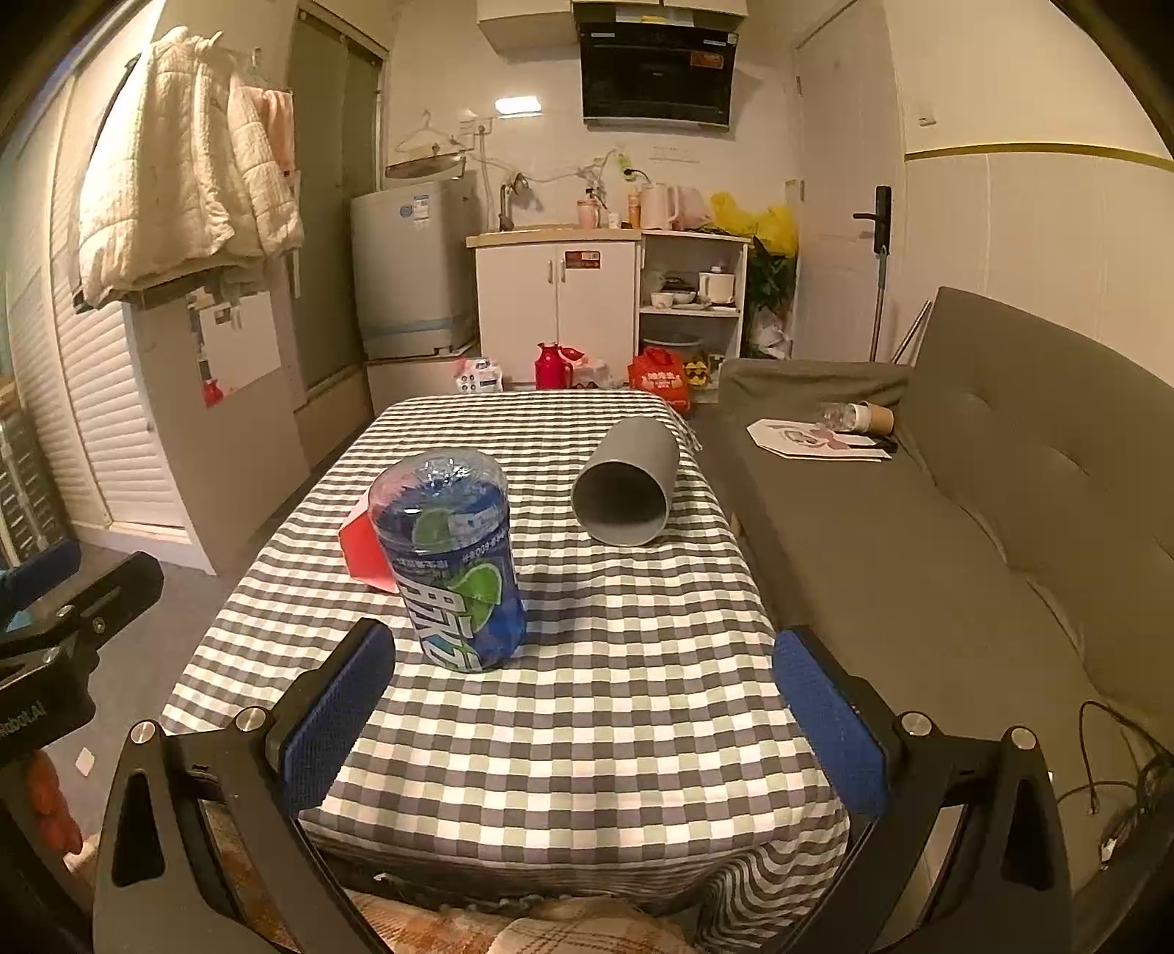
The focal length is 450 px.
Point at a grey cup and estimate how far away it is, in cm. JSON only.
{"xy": [626, 483], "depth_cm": 38.5}
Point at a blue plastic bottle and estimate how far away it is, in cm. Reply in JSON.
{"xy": [456, 558], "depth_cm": 19.5}
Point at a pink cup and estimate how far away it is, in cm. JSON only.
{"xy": [364, 552], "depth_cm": 27.1}
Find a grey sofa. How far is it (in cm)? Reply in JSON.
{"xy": [954, 529], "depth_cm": 66.5}
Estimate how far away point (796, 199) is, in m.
1.718
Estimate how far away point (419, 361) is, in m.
1.863
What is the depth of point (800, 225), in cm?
174.7
